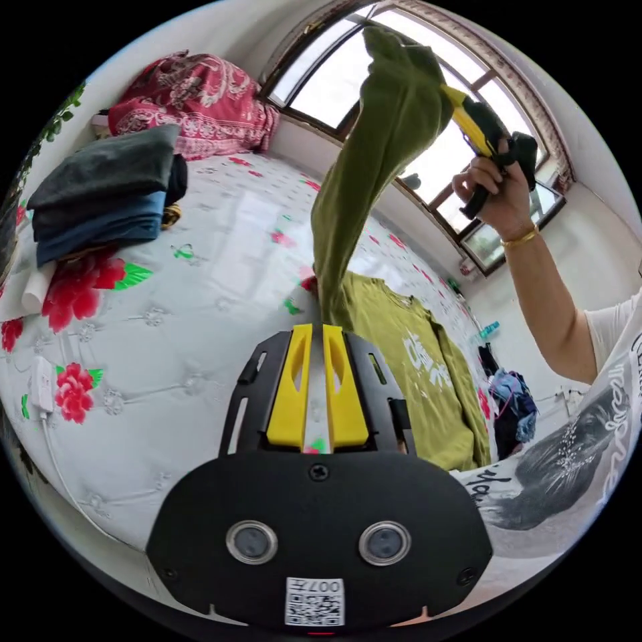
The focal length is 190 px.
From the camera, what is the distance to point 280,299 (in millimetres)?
341

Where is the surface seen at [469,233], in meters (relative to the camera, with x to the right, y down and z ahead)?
(1.706, -1.086, 1.620)

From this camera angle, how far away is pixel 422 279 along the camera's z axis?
3.666 ft

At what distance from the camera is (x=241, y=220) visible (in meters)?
0.41

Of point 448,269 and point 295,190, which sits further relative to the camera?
point 448,269

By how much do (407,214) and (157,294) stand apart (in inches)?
75.09

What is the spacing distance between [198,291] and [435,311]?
1020mm

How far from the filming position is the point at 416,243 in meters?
1.68

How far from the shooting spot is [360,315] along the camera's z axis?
0.45m

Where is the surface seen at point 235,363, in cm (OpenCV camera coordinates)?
(-11.7, 4.9, 23.2)

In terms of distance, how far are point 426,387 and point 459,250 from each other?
6.548 feet

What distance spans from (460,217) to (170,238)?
2.51m

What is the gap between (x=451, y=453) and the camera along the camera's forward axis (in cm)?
32.1

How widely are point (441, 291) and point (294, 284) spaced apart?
55.87 inches

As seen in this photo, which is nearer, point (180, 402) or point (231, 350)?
point (180, 402)

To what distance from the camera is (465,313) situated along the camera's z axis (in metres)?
1.54

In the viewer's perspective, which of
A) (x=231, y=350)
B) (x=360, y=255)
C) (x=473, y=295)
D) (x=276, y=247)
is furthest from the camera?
(x=473, y=295)

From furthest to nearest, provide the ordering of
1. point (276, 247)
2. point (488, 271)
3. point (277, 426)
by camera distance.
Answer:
point (488, 271)
point (276, 247)
point (277, 426)

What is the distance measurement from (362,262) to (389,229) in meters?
1.14

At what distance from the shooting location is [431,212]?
1.57 m

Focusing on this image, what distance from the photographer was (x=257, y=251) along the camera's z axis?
15.05 inches

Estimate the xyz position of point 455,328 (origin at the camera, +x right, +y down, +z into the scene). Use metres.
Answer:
(0.815, 0.013, 0.994)

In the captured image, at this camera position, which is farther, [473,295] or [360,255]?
[473,295]
